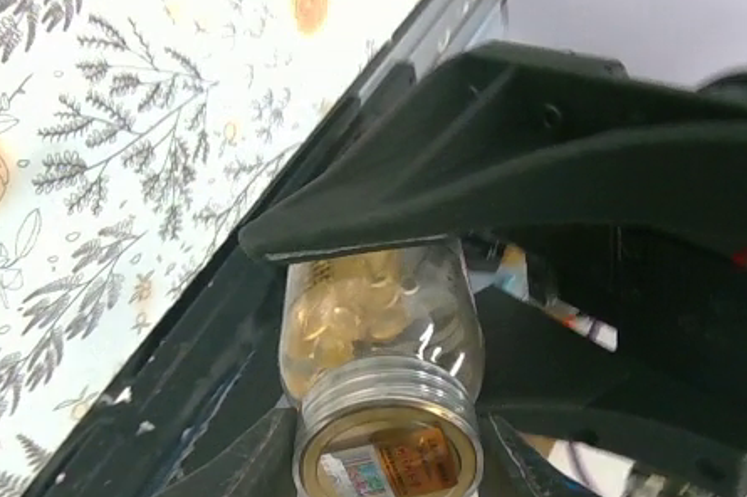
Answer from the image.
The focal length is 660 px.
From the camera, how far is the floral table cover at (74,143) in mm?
266
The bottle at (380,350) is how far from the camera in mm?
142
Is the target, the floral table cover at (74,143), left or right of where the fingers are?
left
